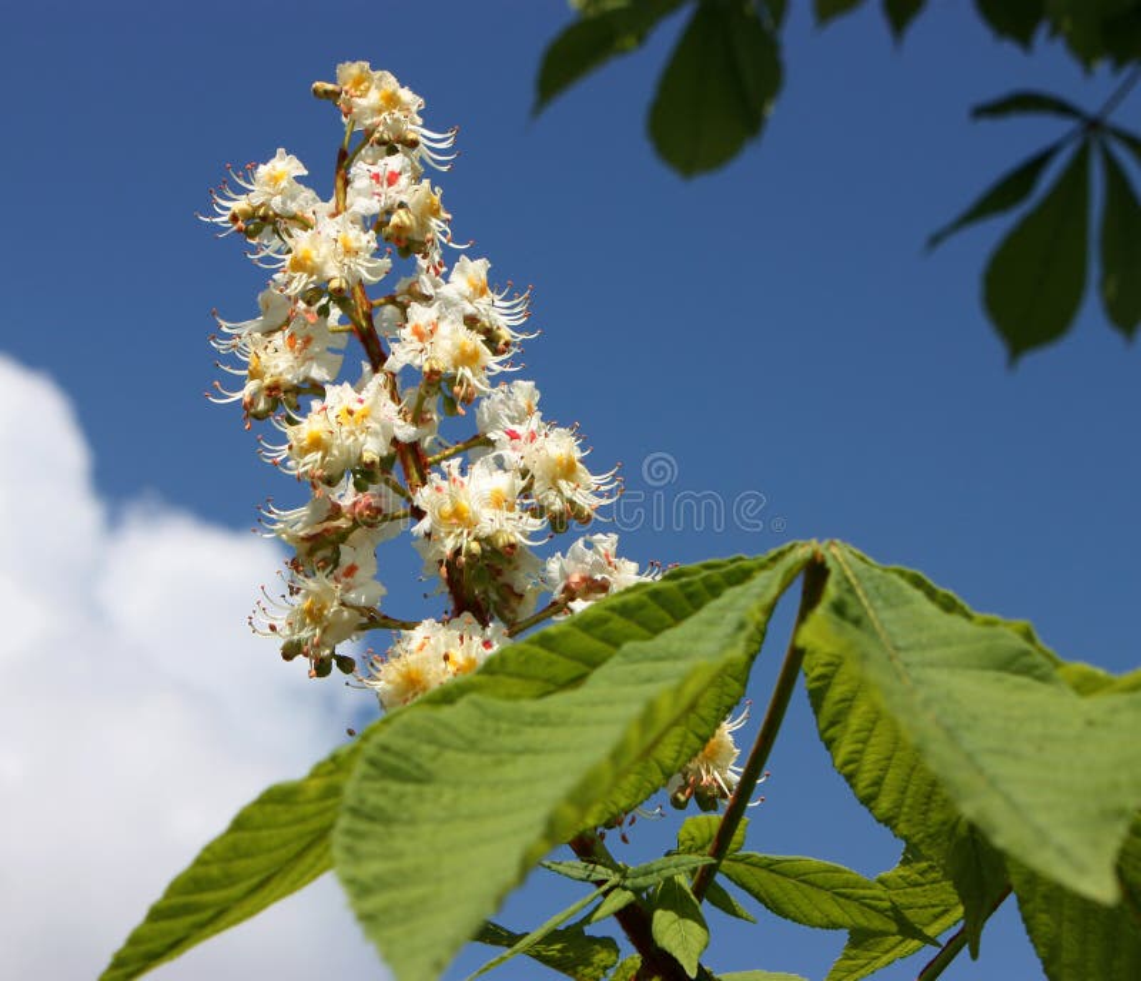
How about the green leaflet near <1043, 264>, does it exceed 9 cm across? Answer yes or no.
No.
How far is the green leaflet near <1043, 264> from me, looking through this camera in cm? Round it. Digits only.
120
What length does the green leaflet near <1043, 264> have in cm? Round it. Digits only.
13
